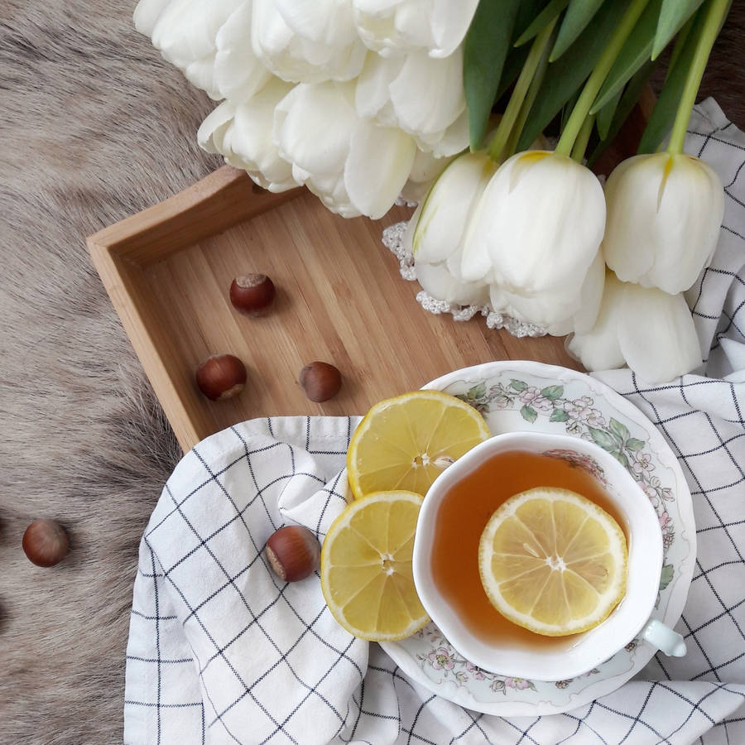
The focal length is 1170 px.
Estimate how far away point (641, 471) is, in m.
0.483
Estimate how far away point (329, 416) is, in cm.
50.5
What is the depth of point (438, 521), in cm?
45.9
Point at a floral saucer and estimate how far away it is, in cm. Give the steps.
Location: (649, 469)
Opposite edges: (520, 715), (594, 380)
Apparent size = sqrt((594 - 520)**2 + (715 - 380)**2) = 343 px
Real size ~ 14.2 cm
Distance from the camera = focal length * real size / apparent size = 1170 * 14.2 / 343 = 48.4 cm
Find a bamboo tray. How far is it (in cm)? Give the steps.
Location: (302, 318)
Opposite edges: (93, 261), (574, 364)
Apparent size = sqrt((574 - 93)**2 + (364 - 261)**2) = 492 px
Real size ~ 21.7 cm
Distance from the camera = focal length * real size / apparent size = 1170 * 21.7 / 492 = 51.6 cm
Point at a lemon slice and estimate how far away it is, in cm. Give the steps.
Location: (553, 562)
Opposite edges: (492, 516), (614, 607)
Apparent size = sqrt((614 - 492)**2 + (607 - 516)**2) = 152 px
Real size ~ 6.1 cm
Distance from the camera = focal length * real size / apparent size = 1170 * 6.1 / 152 = 47.0 cm
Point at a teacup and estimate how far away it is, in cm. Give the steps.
Location: (532, 646)
Opposite edges: (430, 487), (681, 656)
Apparent size = sqrt((681 - 430)**2 + (656 - 487)**2) = 303 px
Real size ~ 11.7 cm
Distance from the camera = focal length * real size / apparent size = 1170 * 11.7 / 303 = 45.2 cm
